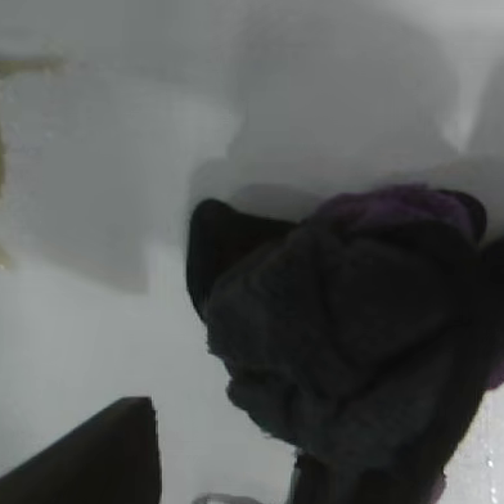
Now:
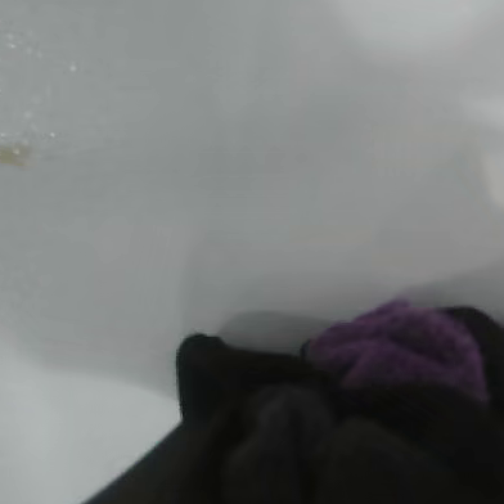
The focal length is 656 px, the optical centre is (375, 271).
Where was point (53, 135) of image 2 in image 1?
[86, 44]
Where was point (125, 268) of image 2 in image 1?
[148, 162]
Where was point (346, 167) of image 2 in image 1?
[336, 69]
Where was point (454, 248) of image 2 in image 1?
[428, 140]
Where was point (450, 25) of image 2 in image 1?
out of view
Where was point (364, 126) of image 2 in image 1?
[351, 32]
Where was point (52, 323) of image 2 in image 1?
[84, 214]
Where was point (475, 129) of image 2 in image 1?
[444, 33]
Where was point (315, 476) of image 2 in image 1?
[315, 300]
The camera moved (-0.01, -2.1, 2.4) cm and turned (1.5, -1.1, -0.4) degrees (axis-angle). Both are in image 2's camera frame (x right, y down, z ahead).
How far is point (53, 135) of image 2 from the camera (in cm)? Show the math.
In image 1: (86, 44)
Lens distortion: small
Corrected for the turn = (86, 44) rotated by (-1.5, 1.1, 0.4) degrees = (105, 63)
Shift in y = 63 - 135 = -72 px
Pixels from centre = 63 - 271 = -208 px
Depth = (focal length · move down - pixels from centre · move ahead) / shift = (656 · (-2.1) - (-208) · 2.4) / (-72) = (-1377.6 - (-499.2)) / (-72) = -878.4 / (-72) = 12.2 cm
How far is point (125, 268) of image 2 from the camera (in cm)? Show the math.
In image 1: (148, 162)
Lens distortion: small
Corrected for the turn = (148, 162) rotated by (-1.5, 1.1, 0.4) degrees = (164, 179)
Shift in y = 179 - 268 = -89 px
Pixels from centre = 179 - 271 = -92 px
Depth = (focal length · move down - pixels from centre · move ahead) / shift = (656 · (-2.1) - (-92) · 2.4) / (-89) = (-1377.6 - (-220.8)) / (-89) = -1156.8 / (-89) = 13.0 cm
